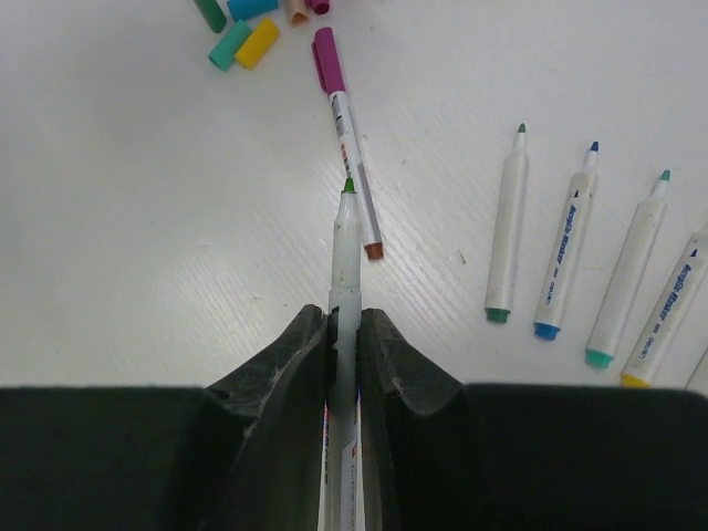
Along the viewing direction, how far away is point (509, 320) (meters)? The depth is 0.233 meters.
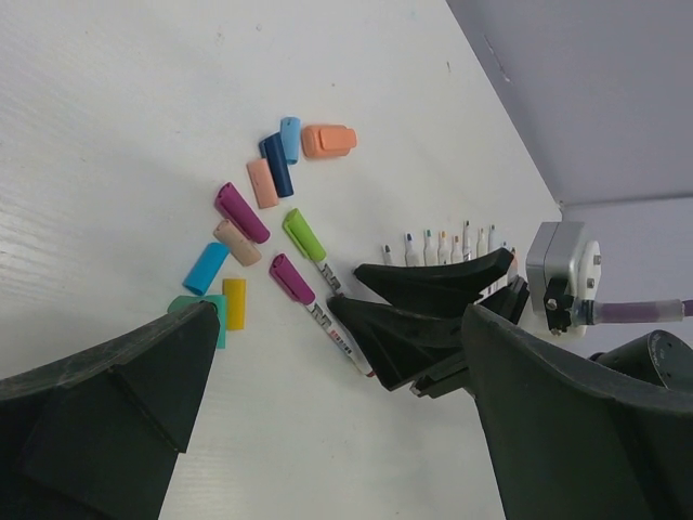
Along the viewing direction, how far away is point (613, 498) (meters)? The depth is 0.067 meters.
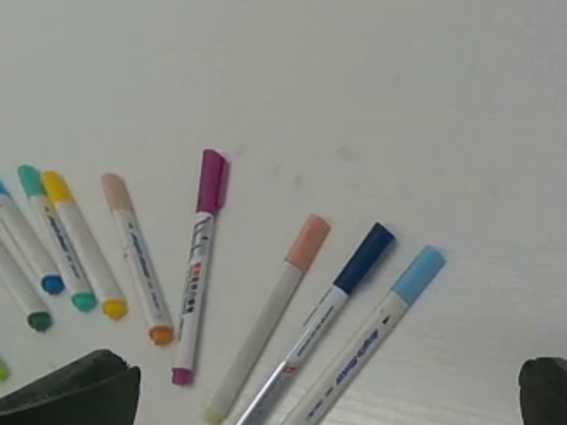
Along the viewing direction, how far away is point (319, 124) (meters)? The depth is 0.409 meters.
